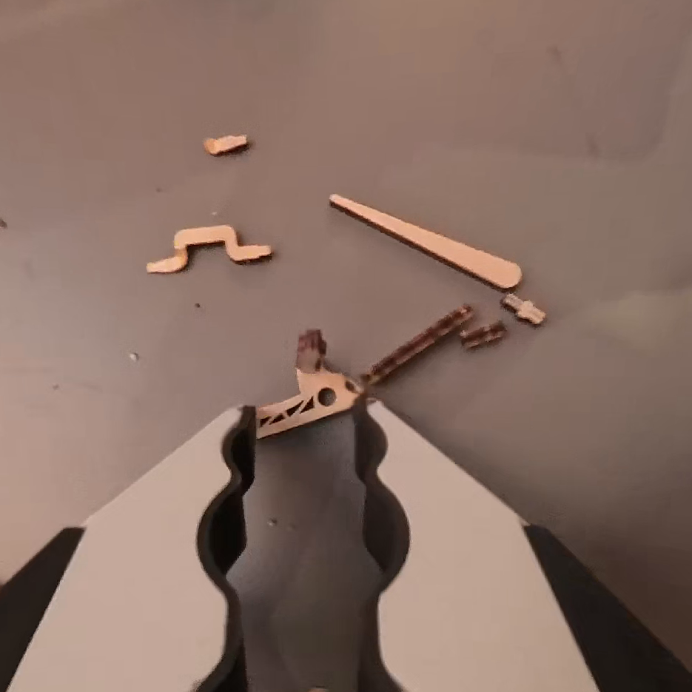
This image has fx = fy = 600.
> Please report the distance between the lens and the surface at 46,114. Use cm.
17.2 centimeters.
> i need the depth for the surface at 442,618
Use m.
0.073 meters.
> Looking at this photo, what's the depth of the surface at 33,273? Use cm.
16.2 centimeters.
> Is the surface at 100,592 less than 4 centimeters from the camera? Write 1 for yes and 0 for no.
0
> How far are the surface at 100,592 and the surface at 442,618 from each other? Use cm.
4.6 centimeters.
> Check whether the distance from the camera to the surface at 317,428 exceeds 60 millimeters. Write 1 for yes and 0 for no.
1
